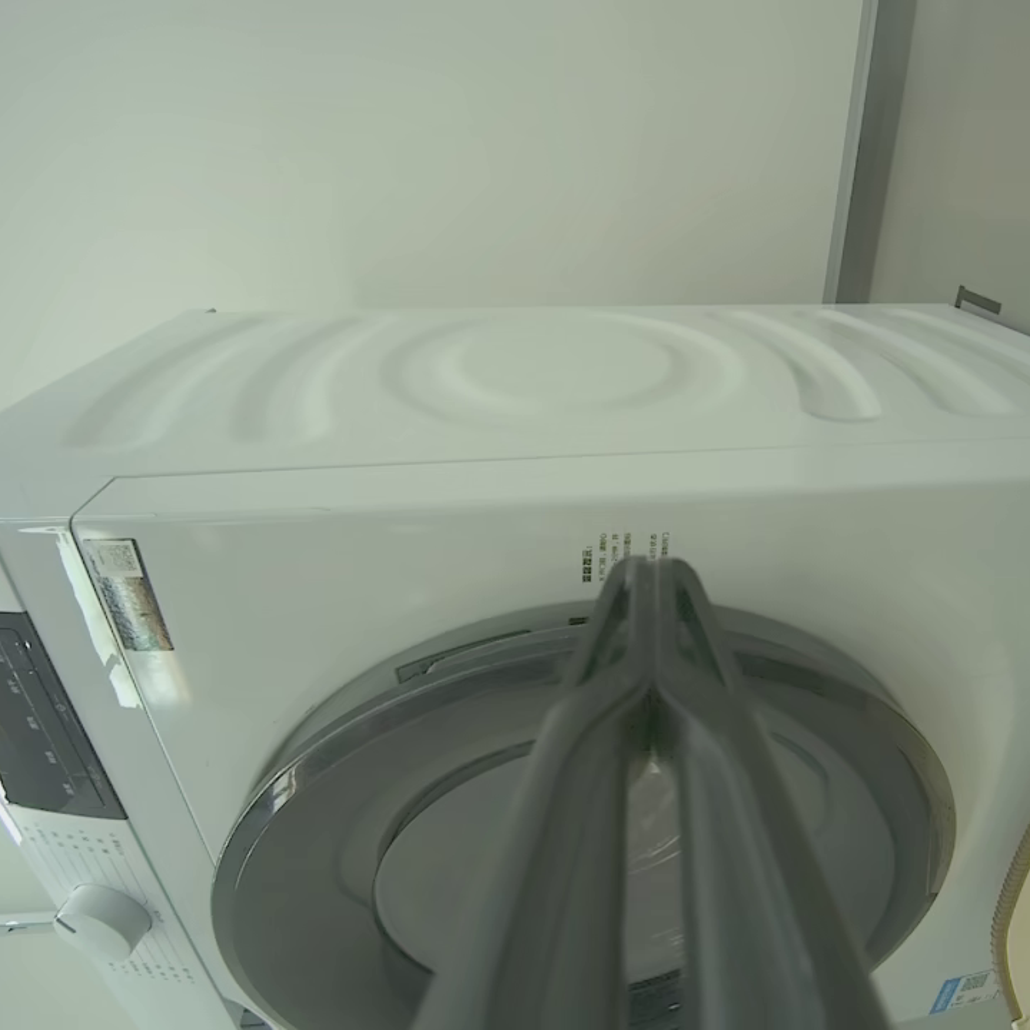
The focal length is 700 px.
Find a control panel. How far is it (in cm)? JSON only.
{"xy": [6, 701], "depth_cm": 33.0}
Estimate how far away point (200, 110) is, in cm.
70.4
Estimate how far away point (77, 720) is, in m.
0.338
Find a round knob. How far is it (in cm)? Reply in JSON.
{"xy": [100, 917], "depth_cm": 38.7}
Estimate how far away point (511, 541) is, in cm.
32.9
